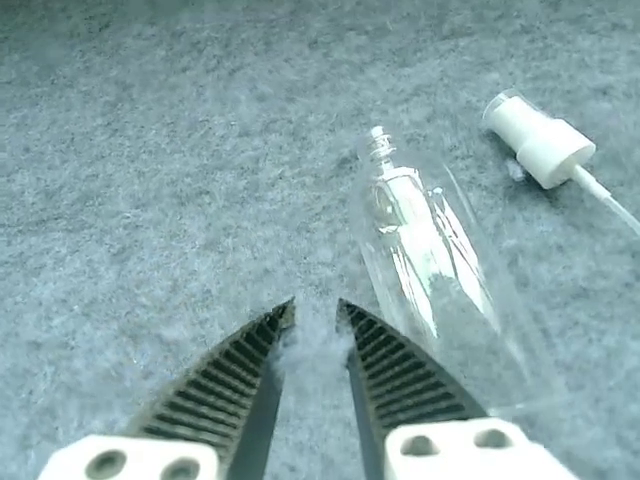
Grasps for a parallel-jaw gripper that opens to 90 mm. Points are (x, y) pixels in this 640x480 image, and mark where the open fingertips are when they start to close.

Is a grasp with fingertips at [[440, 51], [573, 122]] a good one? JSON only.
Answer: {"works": false, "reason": "slips"}

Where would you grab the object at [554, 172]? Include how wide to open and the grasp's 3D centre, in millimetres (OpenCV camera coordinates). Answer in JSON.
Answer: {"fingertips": [[478, 169], [602, 141]], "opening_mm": 50, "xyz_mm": [90, -34, 186]}

